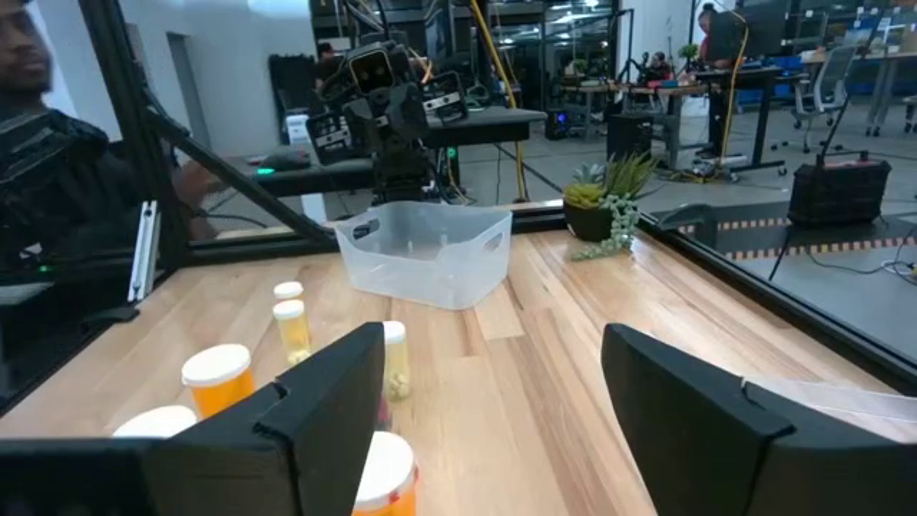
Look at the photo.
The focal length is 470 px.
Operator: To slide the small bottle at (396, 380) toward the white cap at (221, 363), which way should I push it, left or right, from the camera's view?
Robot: left
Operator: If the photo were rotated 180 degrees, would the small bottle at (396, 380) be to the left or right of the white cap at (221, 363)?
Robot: left
